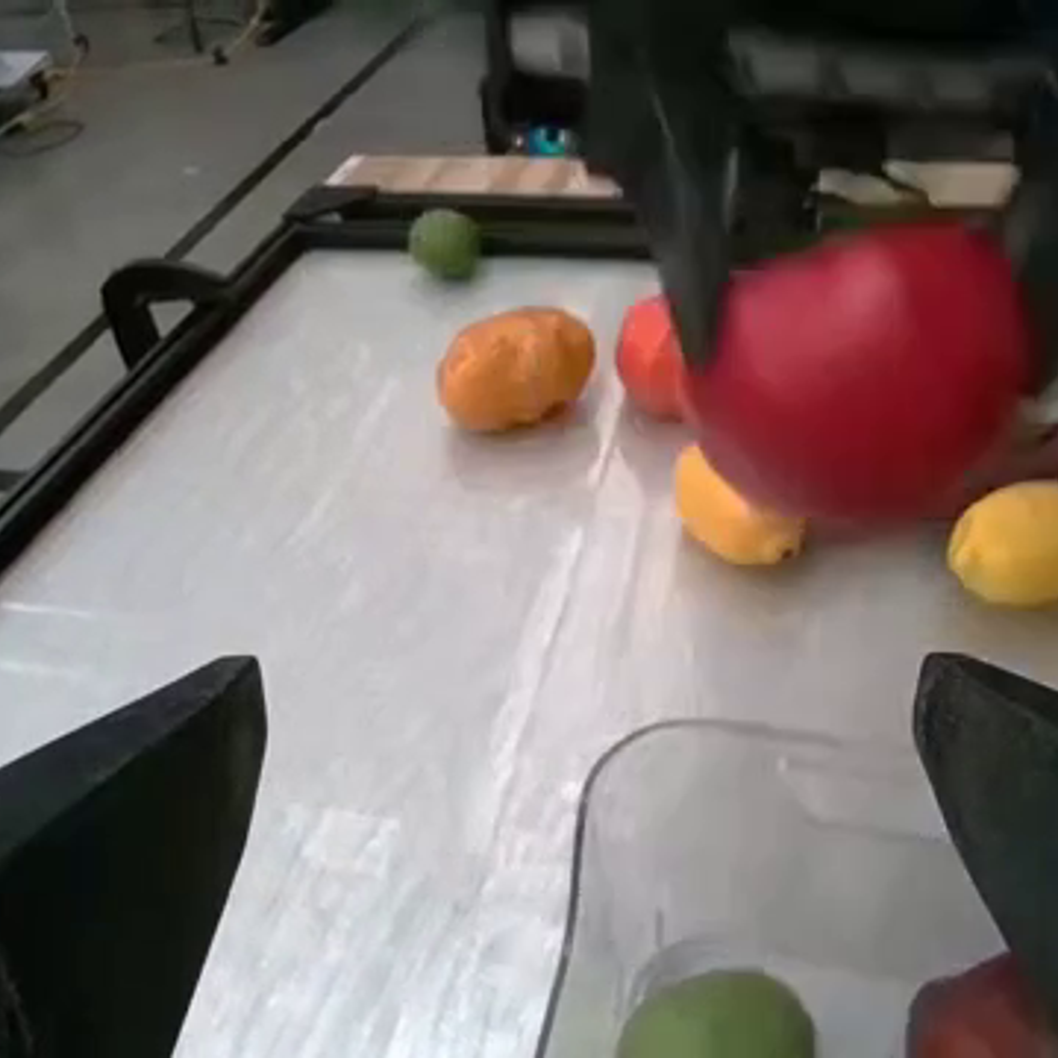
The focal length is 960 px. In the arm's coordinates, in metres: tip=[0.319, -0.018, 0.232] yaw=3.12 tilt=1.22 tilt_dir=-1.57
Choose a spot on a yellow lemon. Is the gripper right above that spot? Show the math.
Yellow lemon: pixel (1027, 533)
Where the gripper would land: below the picture
Offset right in the picture ≈ 0.192 m
Offset up in the picture ≈ 0.227 m
Picture right, in the arm's axes = (cos(yaw), sin(yaw)) = (cos(3.12), sin(3.12)) = (-1.000, 0.022)
Picture up, in the arm's axes = (-sin(yaw), cos(yaw)) = (-0.022, -1.000)
Move = offset right × picture right + offset up × picture up = 0.192 × (-1.000, 0.022) + 0.227 × (-0.022, -1.000) = (-0.197, -0.223) m
New position = tip + move = (0.319, -0.018) + (-0.197, -0.223) = (0.122, -0.241) m
Length of the move = √((-0.197)² + (-0.223)²) = 0.298 m
Lined up (within 0.02 m)? 0.298 ≥ 0.02, so no
